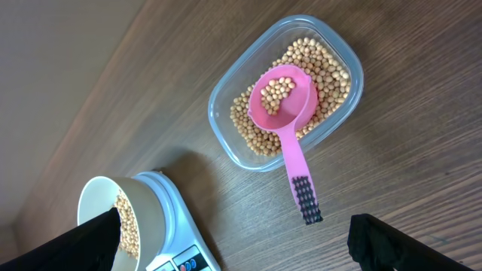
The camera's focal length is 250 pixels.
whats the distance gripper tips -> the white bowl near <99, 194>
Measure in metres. Roughly 0.406 m.
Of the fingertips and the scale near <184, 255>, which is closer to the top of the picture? The fingertips.
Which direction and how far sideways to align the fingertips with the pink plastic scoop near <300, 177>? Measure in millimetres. 55 mm to the right.
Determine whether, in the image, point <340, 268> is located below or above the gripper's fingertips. Below.
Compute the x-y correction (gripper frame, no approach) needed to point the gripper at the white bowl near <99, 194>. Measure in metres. 0.240 m to the left, then 0.195 m down.
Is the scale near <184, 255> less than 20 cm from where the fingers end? No.
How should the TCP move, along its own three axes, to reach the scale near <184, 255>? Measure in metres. 0.088 m to the left, then 0.269 m down, then 0.204 m forward.
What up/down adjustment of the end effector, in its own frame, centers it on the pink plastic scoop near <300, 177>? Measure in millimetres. 56 mm down.
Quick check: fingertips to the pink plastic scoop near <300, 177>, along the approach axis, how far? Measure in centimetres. Roughly 11.4 cm.
